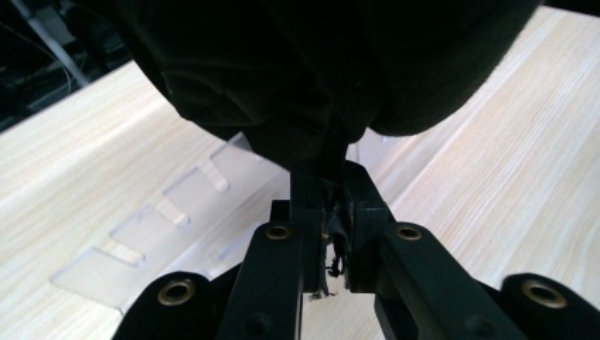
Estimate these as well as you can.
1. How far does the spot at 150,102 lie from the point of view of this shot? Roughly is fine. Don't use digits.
Fifteen inches.
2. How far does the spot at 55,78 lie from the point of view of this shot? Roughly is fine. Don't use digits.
Sixty-one inches.
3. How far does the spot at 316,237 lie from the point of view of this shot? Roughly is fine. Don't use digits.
Three inches.
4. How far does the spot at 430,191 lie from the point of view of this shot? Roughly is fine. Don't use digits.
Ten inches.
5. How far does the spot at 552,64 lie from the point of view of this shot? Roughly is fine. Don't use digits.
Thirteen inches.
